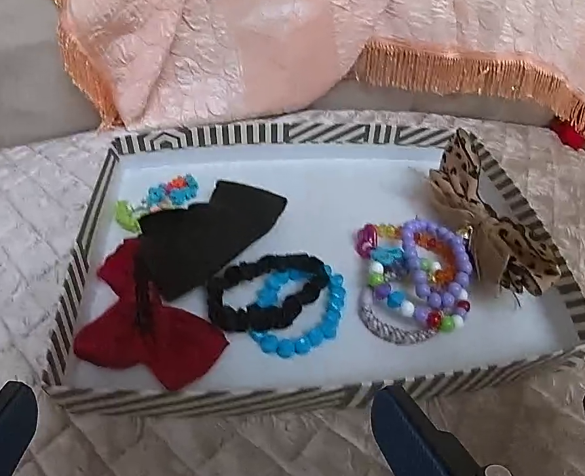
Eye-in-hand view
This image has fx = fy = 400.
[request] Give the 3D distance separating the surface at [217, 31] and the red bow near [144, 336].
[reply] 31.0 centimeters
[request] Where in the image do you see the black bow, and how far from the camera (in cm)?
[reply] [203, 238], 23.9 centimeters
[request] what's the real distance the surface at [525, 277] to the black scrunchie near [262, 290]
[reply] 16.9 centimeters
